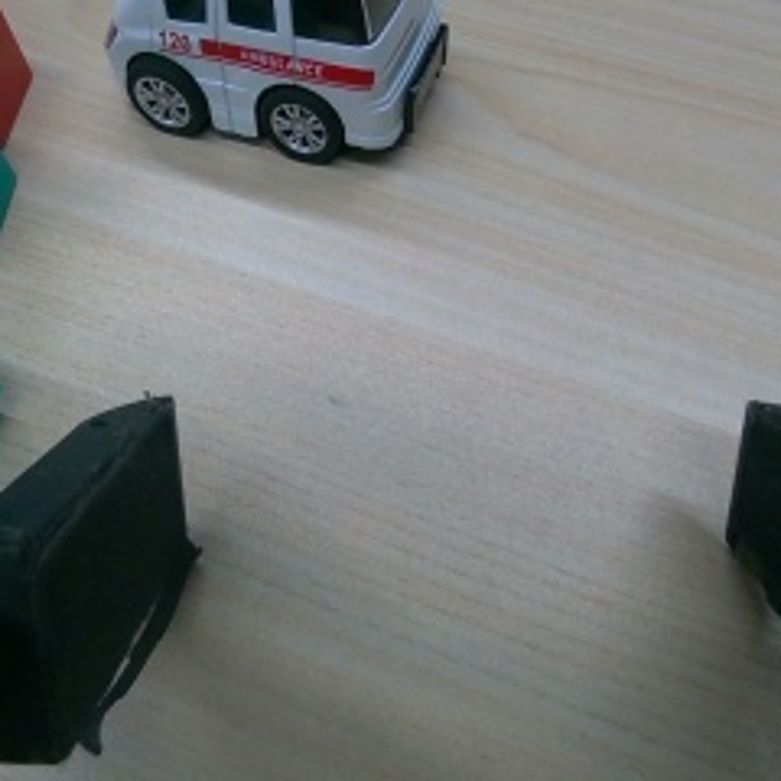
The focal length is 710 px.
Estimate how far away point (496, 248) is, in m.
0.13
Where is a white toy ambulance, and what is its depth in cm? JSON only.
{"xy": [297, 73], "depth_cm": 12.5}
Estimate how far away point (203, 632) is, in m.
0.10
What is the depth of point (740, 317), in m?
0.12
